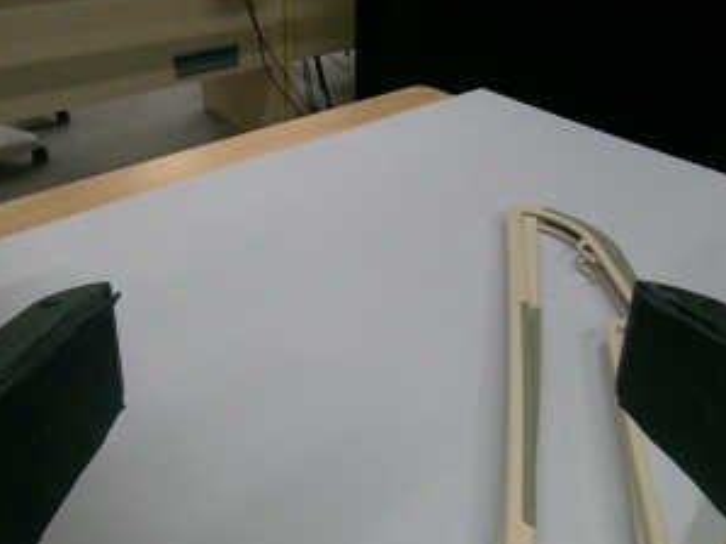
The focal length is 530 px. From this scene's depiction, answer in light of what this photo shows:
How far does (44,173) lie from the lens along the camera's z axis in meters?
1.634

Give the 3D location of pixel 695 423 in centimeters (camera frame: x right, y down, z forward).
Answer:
(4.9, 2.3, 8.3)

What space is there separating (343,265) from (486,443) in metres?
0.163

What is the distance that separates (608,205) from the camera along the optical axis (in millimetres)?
483

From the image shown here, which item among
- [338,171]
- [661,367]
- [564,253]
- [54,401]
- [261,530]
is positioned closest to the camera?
[54,401]

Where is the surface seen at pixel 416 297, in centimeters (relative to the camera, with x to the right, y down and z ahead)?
(3.5, 1.7, 36.3)

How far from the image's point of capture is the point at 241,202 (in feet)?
1.465

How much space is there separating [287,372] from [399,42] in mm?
1322

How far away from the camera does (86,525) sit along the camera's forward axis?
222 mm

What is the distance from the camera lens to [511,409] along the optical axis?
0.954 feet

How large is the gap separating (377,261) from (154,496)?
0.221m

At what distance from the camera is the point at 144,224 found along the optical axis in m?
0.410

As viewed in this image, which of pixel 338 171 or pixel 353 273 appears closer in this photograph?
pixel 353 273

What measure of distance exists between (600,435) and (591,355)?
6.0cm

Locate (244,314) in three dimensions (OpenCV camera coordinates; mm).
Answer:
(-78, 28, 337)

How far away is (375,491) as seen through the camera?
0.817 ft

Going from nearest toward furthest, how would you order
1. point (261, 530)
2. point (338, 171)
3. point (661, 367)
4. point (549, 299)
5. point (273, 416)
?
point (661, 367) → point (261, 530) → point (273, 416) → point (549, 299) → point (338, 171)

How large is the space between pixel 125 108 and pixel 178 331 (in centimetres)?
209.4

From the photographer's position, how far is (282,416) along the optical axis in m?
0.278

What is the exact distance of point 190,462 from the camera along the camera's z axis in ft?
0.824

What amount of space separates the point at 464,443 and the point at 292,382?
9.7cm

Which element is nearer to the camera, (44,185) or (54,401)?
(54,401)
